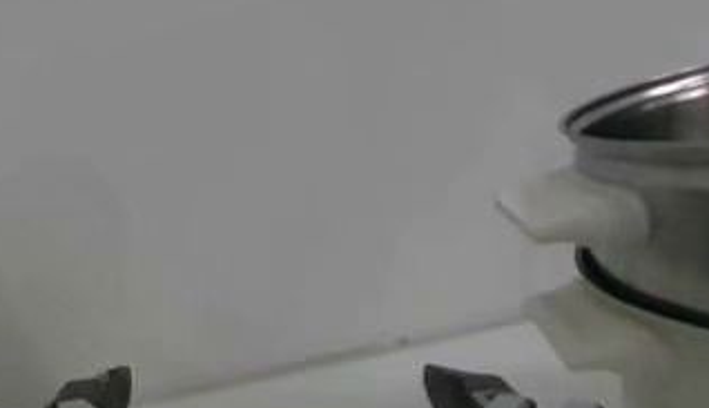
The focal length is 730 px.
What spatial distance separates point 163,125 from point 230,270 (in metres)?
0.150

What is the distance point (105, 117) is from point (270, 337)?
26.1cm

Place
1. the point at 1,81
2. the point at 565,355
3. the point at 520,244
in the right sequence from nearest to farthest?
the point at 565,355 → the point at 1,81 → the point at 520,244

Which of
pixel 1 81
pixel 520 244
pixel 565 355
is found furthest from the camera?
pixel 520 244

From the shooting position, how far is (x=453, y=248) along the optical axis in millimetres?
704

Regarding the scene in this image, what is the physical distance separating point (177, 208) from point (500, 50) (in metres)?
0.324

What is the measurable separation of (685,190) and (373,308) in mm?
440

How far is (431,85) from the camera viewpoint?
0.675 meters

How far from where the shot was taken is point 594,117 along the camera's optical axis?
42.5 cm

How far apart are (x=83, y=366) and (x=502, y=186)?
1.429ft

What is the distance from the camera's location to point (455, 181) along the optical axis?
0.693 metres

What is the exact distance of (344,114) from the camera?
0.672 m

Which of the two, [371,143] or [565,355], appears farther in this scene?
[371,143]

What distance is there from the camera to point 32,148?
0.650 m

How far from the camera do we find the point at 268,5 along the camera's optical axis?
64.9 cm

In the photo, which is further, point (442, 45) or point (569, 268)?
point (569, 268)

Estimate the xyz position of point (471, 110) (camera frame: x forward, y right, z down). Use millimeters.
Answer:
(682, 102, -84)

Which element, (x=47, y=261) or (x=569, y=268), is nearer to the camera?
(x=47, y=261)

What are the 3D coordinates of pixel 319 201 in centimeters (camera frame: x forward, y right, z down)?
(68.3, -3.4, -0.2)

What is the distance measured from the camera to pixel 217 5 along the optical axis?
64.5cm

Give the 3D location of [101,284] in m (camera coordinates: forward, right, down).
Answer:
(0.677, -0.243, 0.077)

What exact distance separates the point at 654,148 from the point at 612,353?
91mm

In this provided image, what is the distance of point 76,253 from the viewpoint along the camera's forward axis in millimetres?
670
